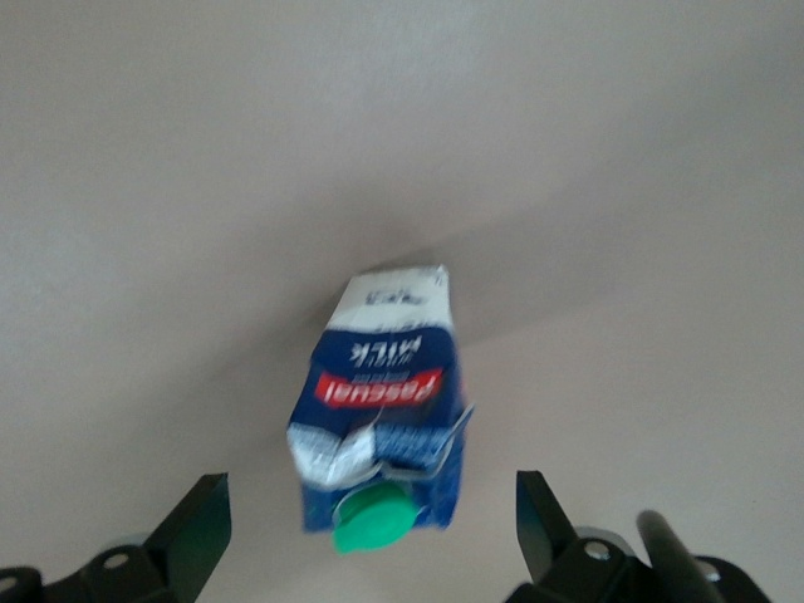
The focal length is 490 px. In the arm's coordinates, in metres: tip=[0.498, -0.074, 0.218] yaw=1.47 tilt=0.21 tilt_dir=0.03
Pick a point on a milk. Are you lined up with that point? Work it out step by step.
Milk: pixel (385, 426)
Going straight down, the gripper lands at: (374, 442)
Error right in the picture ≈ 0.005 m
Error up in the picture ≈ 0.004 m
Picture right, in the arm's axes = (cos(yaw), sin(yaw)) = (cos(1.47), sin(1.47)) = (0.101, 0.995)
Picture up, in the arm's axes = (-sin(yaw), cos(yaw)) = (-0.995, 0.101)
Move = error right × picture right + error up × picture up = 0.005 × (0.101, 0.995) + 0.004 × (-0.995, 0.101) = (-0.003, 0.005) m
New position = tip + move = (0.498, -0.074) + (-0.003, 0.005) = (0.495, -0.069) m
Distance to move = √((-0.003)² + 0.005²) = 0.006 m
Lined up (within 0.02 m)? 0.006 < 0.02, so yes
